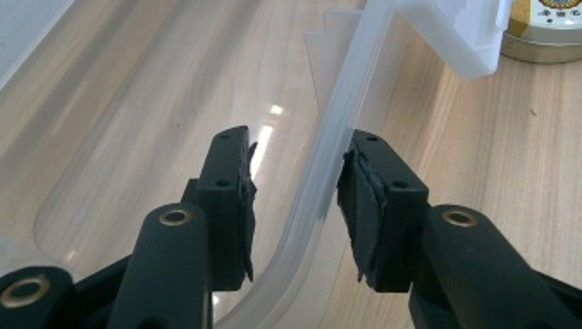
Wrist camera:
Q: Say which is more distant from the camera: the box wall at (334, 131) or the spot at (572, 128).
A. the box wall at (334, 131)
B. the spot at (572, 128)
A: B.
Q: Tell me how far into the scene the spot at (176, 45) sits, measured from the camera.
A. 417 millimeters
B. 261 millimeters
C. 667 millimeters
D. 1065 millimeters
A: B.
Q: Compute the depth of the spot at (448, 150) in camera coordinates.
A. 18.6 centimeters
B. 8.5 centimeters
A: A.
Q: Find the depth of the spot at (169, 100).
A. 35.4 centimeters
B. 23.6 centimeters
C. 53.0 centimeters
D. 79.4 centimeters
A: B.
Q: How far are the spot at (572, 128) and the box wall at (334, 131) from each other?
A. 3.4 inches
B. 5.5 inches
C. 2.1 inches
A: B.
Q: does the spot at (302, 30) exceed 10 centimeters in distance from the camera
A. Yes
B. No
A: A.
